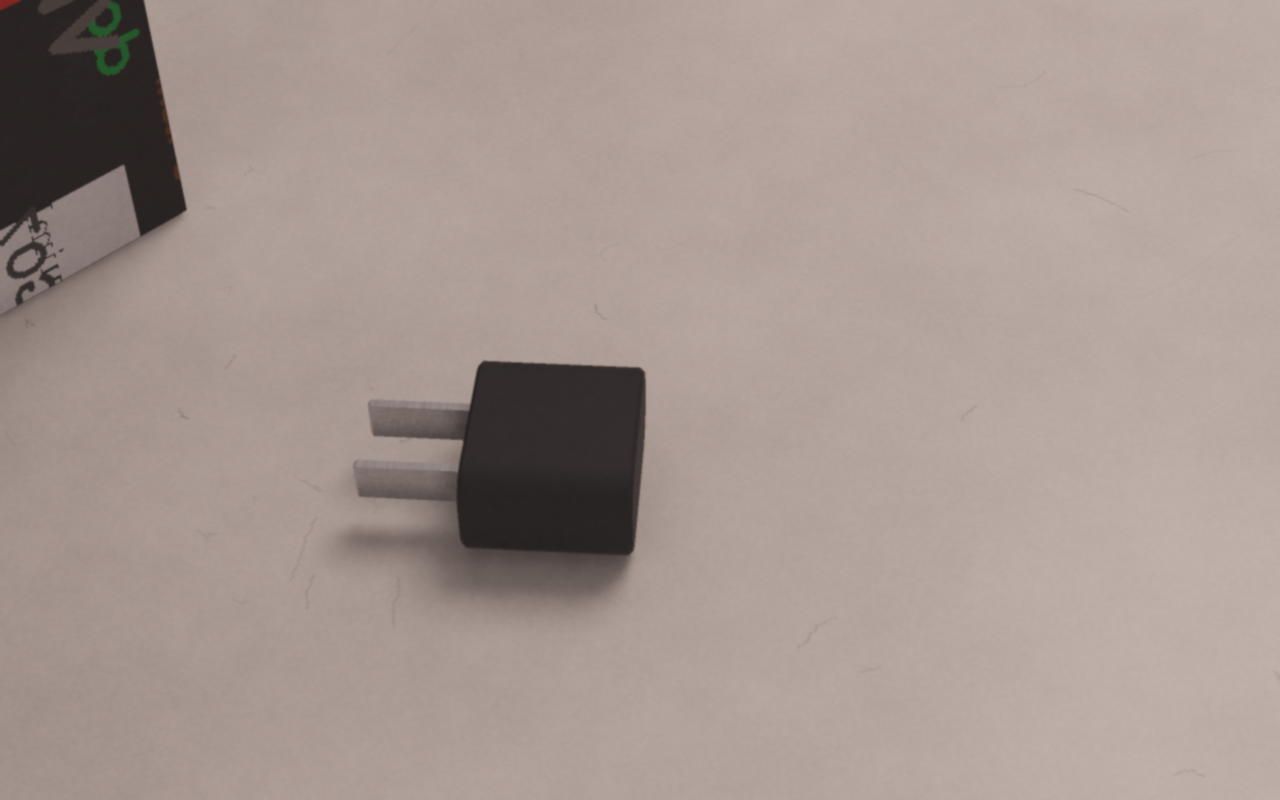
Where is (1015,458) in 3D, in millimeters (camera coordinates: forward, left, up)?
(301, -57, -9)

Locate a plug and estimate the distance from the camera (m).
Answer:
[527, 457], 0.279 m

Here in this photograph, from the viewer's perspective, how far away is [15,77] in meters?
0.304

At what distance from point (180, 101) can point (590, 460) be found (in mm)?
138

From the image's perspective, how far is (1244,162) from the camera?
355 millimetres

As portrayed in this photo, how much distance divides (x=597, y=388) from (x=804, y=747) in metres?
0.062

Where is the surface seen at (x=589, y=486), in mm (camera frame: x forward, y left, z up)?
(276, 7, -12)

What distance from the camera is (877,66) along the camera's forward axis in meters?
0.378

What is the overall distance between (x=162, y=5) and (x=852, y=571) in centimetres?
19.7

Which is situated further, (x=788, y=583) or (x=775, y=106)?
(x=775, y=106)

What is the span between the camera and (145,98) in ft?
1.068

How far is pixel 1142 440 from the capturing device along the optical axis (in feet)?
0.996

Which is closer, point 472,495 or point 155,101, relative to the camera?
point 472,495

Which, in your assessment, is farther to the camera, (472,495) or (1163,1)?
(1163,1)

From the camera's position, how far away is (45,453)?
0.992 ft

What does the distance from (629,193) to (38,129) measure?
0.101 m

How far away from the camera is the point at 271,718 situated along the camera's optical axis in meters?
0.266

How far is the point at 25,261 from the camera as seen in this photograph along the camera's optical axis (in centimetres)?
32.3
